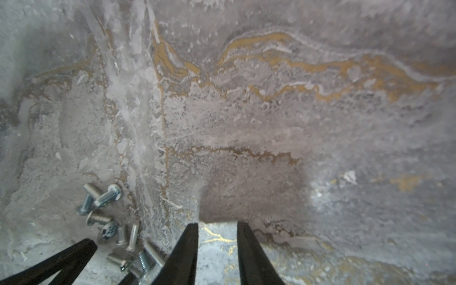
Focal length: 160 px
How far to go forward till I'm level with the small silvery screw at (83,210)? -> Still 2.9 centimetres.
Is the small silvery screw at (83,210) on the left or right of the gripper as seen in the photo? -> Left, judging by the image.
